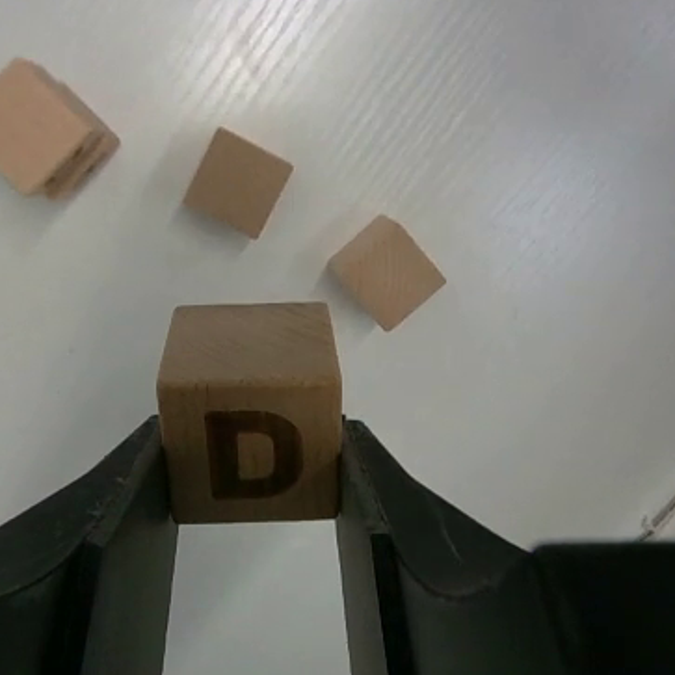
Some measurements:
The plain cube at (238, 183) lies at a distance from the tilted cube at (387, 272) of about 6.3 cm.
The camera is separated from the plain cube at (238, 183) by 25.6 cm.
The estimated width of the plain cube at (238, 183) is 3.0 cm.
